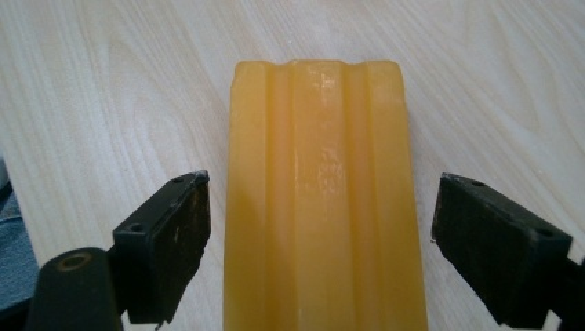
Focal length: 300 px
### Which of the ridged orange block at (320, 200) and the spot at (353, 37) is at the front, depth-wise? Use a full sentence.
Comparing the ridged orange block at (320, 200) with the spot at (353, 37), the nearer to the camera is the ridged orange block at (320, 200).

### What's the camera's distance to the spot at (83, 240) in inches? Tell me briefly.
The spot at (83, 240) is at a depth of 5.5in.

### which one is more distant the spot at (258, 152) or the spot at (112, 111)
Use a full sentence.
Looking at the spot at (258, 152) and the spot at (112, 111), the one further back is the spot at (112, 111).

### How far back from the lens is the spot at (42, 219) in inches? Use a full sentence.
From where the picture was taken, the spot at (42, 219) is about 5.6in away.

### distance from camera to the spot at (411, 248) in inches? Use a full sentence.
In this image, the depth of the spot at (411, 248) is roughly 4.2in.

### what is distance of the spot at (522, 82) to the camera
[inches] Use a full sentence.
In camera coordinates, the spot at (522, 82) has a depth of 6.1in.

